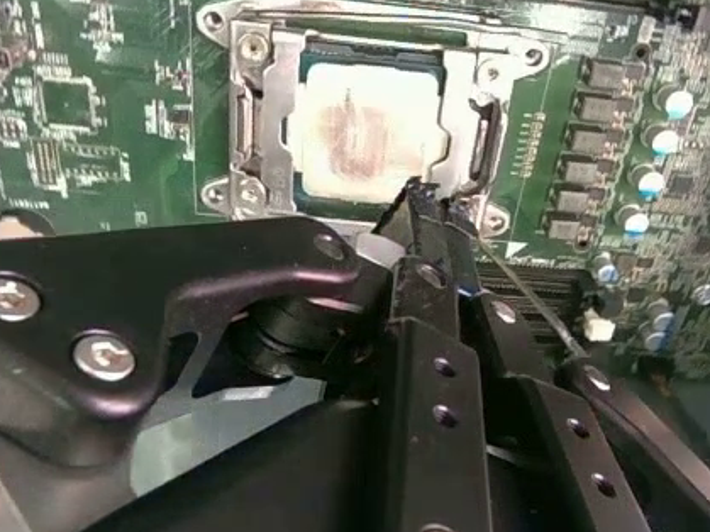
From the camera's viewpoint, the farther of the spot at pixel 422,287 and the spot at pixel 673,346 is the spot at pixel 673,346.
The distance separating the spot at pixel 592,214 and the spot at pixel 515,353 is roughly 12.8 cm.
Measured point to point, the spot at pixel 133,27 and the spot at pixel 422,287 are 13.1 cm apart.
